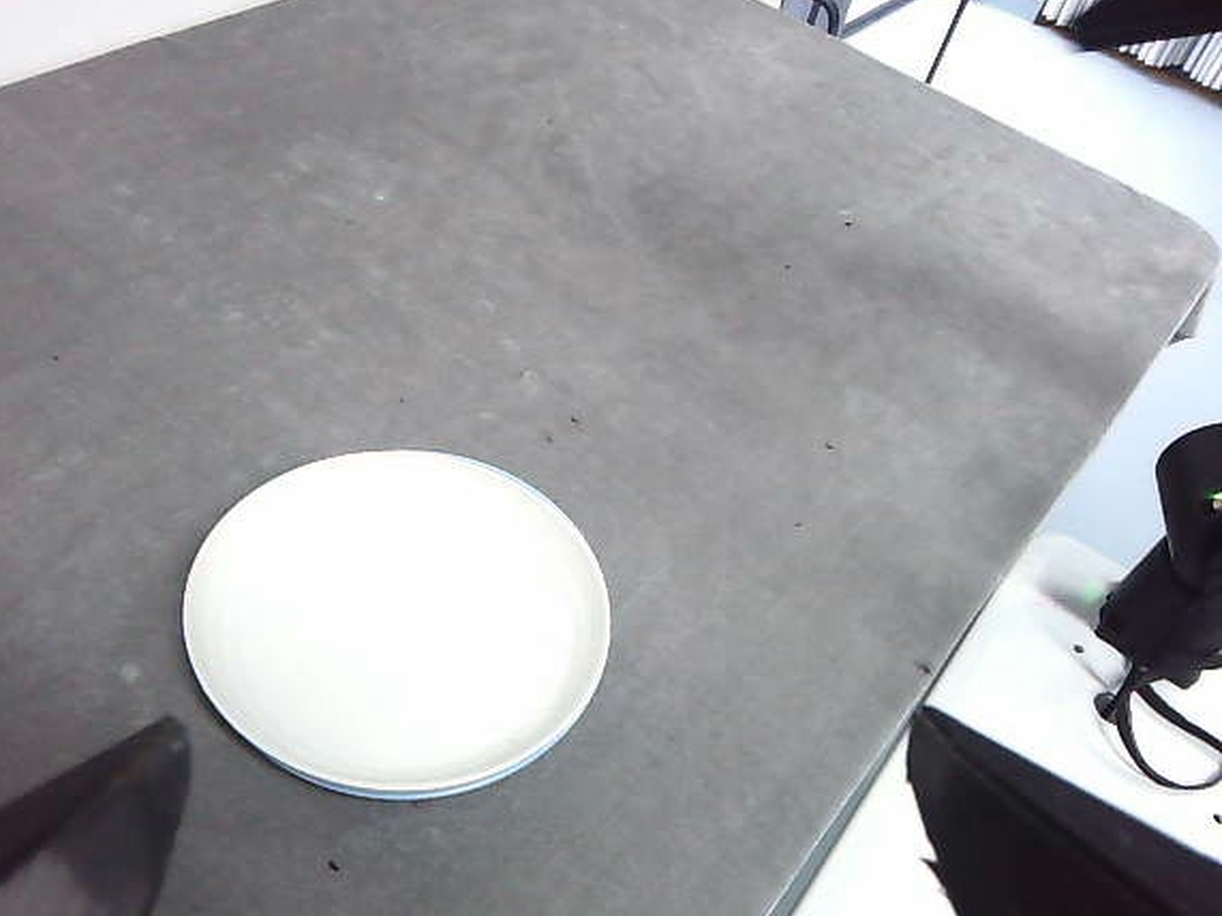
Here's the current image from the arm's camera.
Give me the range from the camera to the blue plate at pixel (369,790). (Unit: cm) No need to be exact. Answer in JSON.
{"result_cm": 43}

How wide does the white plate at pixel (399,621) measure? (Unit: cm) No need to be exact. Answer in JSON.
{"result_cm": 21}

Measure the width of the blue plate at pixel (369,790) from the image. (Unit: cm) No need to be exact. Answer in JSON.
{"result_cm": 21}

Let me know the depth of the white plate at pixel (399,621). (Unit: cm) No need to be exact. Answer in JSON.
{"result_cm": 49}

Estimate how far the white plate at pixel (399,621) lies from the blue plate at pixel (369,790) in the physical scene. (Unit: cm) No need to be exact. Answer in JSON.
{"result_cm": 9}

